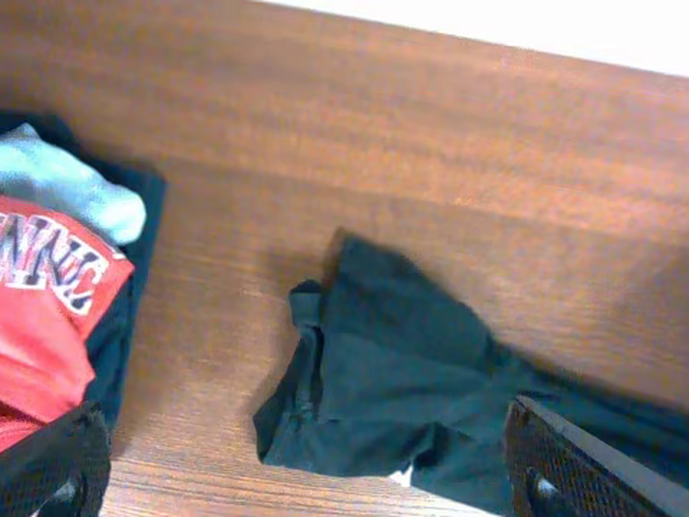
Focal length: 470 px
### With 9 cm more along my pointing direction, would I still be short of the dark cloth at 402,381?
Yes

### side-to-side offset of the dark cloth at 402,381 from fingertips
Right 6.8 cm

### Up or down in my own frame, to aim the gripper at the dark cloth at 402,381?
Down

